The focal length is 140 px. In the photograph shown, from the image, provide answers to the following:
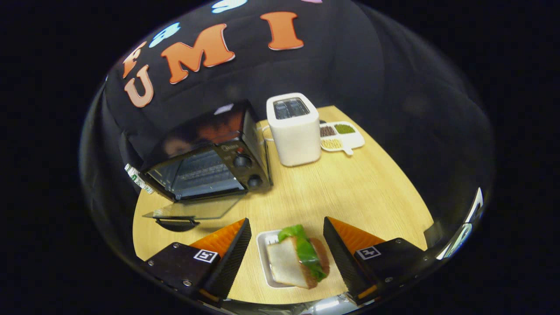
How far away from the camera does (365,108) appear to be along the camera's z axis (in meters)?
0.670

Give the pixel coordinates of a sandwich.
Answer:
[298,257]

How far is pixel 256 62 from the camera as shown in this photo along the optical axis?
45.9 cm

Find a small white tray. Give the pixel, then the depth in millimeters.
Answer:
(263, 258), 207 millimeters

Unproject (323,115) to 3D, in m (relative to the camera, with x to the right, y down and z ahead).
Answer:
(0.175, -0.243, 0.585)

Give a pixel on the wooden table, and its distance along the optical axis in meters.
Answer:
[349, 192], 0.323 meters

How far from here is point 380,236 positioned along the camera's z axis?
225 millimetres

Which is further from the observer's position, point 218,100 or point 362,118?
point 362,118

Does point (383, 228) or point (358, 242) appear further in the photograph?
point (383, 228)

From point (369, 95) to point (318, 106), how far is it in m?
0.318

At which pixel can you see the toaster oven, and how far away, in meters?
[205, 159], 0.423 meters

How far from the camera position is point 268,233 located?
0.238 m

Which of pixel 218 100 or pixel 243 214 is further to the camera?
pixel 218 100

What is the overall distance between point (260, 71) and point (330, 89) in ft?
1.151

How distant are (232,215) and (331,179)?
0.907 feet

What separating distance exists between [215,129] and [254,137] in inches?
3.46

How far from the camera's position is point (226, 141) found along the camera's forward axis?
22.2 cm

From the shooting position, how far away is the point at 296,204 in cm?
32.7

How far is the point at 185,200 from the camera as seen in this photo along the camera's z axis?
13.44 inches

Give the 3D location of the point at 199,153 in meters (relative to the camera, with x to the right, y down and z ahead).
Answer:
(-0.154, -0.021, 0.230)

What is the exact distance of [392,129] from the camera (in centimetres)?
75.0
